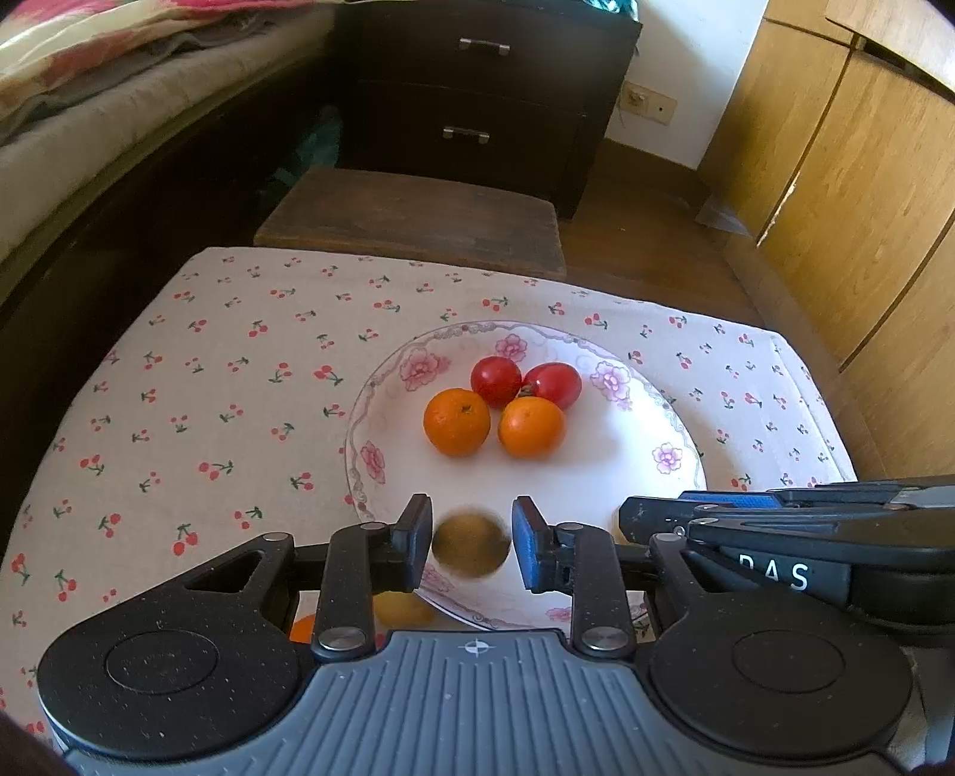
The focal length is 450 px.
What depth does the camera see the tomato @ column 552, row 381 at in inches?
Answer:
9.6
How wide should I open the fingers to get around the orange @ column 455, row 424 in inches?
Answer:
1.3
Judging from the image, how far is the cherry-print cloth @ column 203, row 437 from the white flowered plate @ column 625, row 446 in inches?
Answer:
9.5
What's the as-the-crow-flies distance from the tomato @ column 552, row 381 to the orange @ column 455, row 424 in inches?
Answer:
2.5
